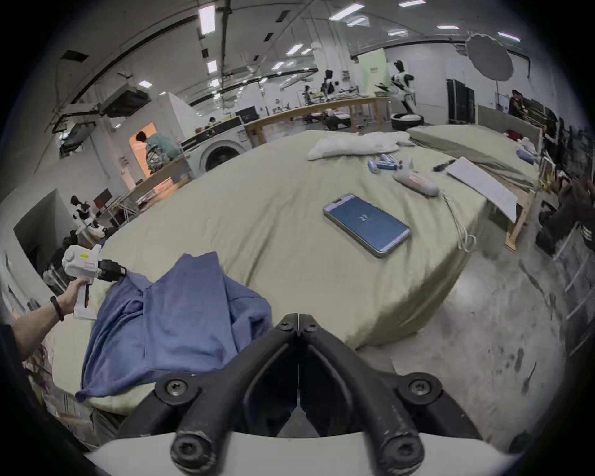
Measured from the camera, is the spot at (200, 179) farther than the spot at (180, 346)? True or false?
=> True
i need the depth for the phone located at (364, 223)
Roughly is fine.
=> Roughly 10 inches
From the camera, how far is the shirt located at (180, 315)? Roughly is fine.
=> Roughly 8 inches
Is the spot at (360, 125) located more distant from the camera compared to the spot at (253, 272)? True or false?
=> True
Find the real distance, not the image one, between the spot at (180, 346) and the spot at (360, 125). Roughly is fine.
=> Roughly 188 inches
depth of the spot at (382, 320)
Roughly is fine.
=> Roughly 7 inches
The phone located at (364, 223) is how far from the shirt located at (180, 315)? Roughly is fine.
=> Roughly 12 inches
